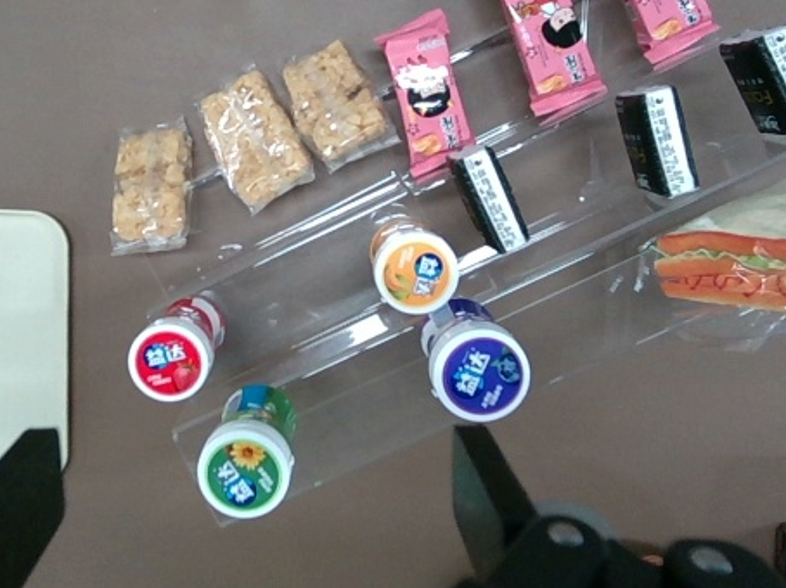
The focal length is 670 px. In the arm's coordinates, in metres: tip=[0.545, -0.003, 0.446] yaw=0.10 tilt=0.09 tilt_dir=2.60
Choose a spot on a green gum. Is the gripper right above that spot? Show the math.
Green gum: at (248, 464)
Where the gripper would land: (333, 224)
Error right in the image: about -0.043 m
Error up in the image: about -0.115 m
Image right, in the arm's axes = (cos(yaw), sin(yaw)) = (cos(0.10), sin(0.10)) = (0.995, 0.100)
Image up, in the arm's axes = (-sin(yaw), cos(yaw)) = (-0.100, 0.995)
Move = error right * image right + error up * image up = -0.043 * (0.995, 0.100) + (-0.115) * (-0.100, 0.995) = (-0.031, -0.119) m
Target = tip + move = (0.545, -0.003) + (-0.031, -0.119) = (0.514, -0.122) m
Distance to move = sqrt((-0.031)^2 + (-0.119)^2) = 0.123 m
Lined up (within 0.02 m)? 0.123 >= 0.02, so no
